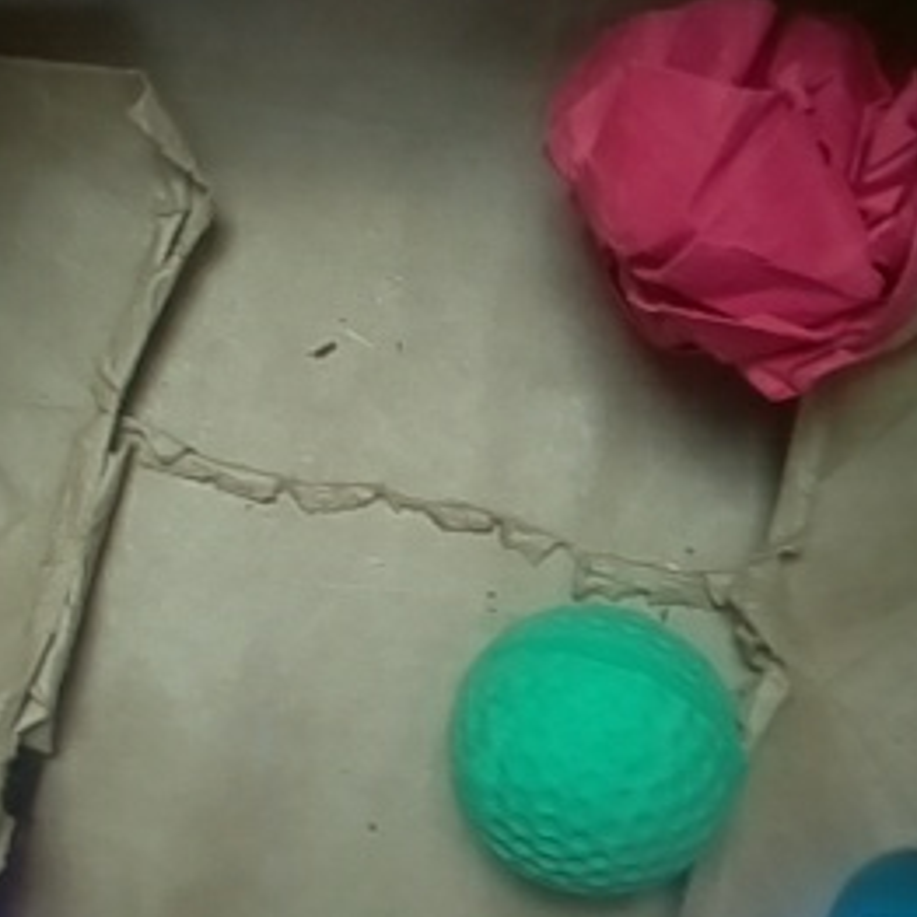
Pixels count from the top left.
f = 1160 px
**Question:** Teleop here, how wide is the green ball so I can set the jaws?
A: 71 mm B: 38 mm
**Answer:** B

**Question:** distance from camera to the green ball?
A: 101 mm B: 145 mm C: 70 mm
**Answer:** B

